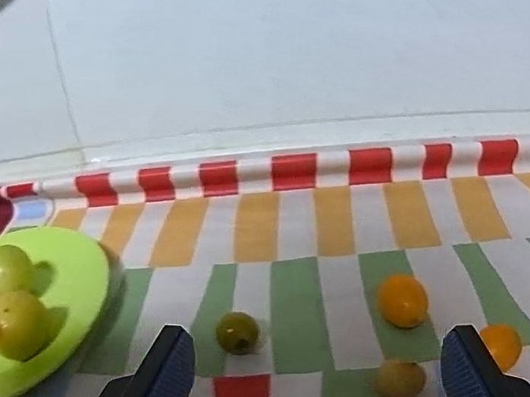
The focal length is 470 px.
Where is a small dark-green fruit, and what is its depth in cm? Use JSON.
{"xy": [237, 332], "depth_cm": 28.4}
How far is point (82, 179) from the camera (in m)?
0.445
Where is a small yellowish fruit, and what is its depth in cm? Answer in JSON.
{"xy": [399, 379], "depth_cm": 24.8}
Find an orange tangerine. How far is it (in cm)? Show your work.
Location: (402, 301)
Edges: (402, 274), (402, 329)
Apparent size = 329 - 274 = 55 px
Physical size ~ 3.6 cm
Depth = focal length * physical size / apparent size = 470 * 3.6 / 55 = 30.8 cm
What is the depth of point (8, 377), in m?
0.260
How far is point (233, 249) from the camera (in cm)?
39.4
